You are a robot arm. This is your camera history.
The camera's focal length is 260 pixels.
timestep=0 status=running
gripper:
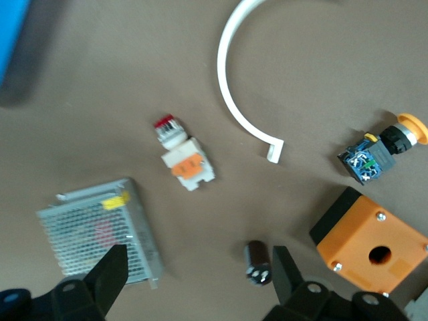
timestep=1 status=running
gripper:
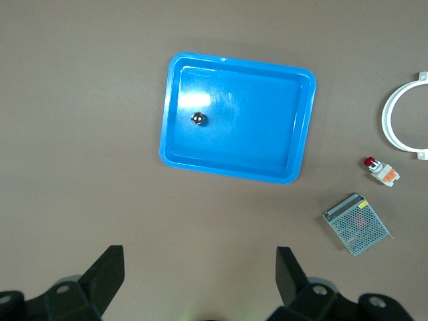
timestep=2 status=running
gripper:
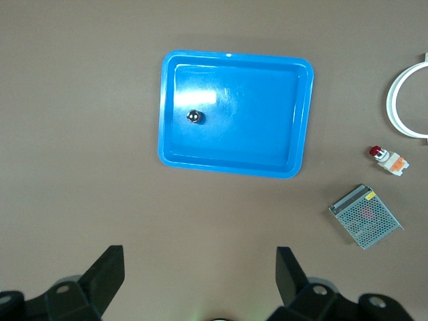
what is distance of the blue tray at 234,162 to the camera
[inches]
24.4 inches
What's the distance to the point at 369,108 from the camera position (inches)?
22.8 inches
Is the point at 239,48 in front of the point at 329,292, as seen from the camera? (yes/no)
No
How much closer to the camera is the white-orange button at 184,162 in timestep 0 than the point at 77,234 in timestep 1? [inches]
16.4 inches
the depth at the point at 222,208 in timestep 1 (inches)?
25.8 inches
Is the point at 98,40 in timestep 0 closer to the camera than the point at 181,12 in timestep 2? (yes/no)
Yes
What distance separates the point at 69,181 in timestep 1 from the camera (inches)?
26.1 inches
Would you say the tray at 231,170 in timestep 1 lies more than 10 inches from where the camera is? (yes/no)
Yes
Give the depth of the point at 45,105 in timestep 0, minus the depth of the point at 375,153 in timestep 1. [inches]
-12.9 inches
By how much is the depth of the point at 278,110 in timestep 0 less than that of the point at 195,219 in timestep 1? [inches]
15.1 inches
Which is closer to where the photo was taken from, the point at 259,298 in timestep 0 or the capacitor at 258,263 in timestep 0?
The capacitor at 258,263 in timestep 0
